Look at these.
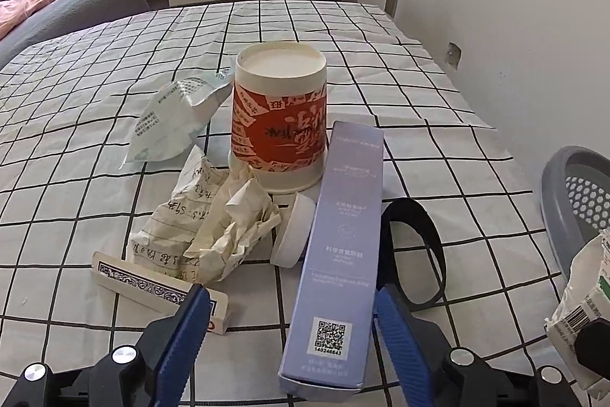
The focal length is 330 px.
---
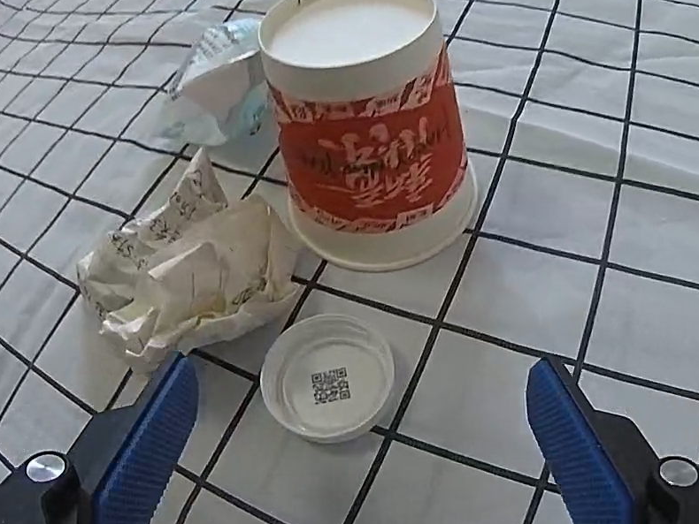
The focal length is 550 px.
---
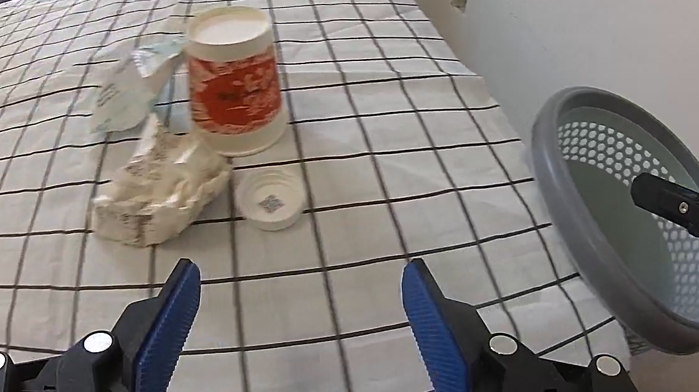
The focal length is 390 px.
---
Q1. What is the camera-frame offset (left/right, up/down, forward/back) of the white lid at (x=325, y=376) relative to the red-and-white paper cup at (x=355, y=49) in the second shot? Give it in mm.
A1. 10 mm left, 93 mm down, 30 mm forward

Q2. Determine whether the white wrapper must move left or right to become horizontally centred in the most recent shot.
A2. right

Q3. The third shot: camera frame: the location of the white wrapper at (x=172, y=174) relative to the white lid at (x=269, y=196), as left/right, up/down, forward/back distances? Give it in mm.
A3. 47 mm left, 13 mm up, 40 mm back

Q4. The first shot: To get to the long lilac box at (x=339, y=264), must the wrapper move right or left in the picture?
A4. right

